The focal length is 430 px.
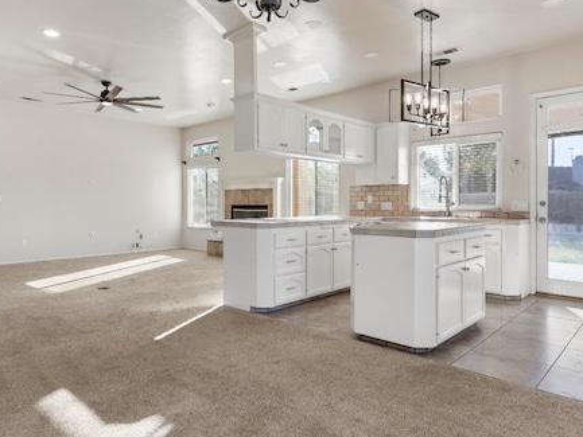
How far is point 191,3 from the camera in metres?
3.97

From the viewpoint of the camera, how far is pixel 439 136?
6207 mm

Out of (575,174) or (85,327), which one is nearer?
(85,327)

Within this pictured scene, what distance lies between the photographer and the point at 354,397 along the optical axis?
2.52m

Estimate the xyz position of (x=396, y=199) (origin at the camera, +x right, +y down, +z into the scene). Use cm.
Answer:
(156, -29, 658)

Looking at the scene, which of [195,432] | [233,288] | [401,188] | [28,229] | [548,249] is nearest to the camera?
[195,432]

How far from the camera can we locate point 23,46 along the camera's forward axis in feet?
16.0

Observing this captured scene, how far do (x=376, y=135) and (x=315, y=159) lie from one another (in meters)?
1.30

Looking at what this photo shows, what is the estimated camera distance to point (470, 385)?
274 cm

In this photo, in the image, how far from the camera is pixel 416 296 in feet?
10.5

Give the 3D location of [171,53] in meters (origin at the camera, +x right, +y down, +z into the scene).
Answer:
(-1.53, -2.11, 5.29)

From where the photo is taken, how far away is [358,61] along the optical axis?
574 cm

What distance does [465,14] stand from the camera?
4415 millimetres

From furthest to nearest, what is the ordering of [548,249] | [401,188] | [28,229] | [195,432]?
[28,229]
[401,188]
[548,249]
[195,432]

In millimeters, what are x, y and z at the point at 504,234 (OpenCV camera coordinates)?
(2472, 183, 5230)

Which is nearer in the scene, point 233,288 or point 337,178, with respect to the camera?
point 233,288

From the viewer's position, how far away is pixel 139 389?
8.32ft

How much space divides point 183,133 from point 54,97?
3.43 metres

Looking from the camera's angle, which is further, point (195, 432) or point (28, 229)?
point (28, 229)

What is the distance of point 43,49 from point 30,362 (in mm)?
3933

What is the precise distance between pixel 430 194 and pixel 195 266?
397 cm

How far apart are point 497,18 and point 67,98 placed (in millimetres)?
6800

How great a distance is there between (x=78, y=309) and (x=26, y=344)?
1.11 metres
